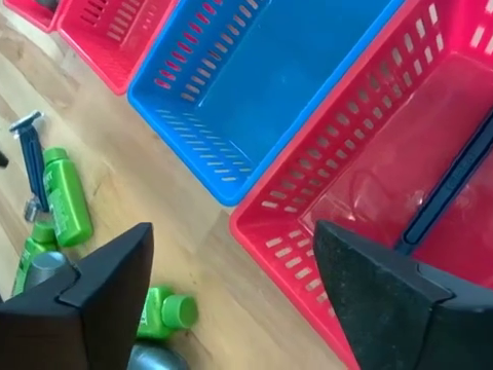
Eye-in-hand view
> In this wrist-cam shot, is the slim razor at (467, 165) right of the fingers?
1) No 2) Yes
2)
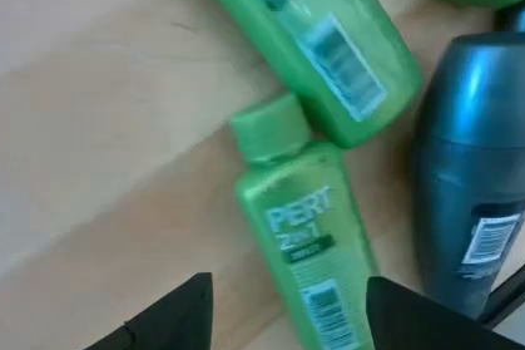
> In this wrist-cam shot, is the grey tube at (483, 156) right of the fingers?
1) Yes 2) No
1)
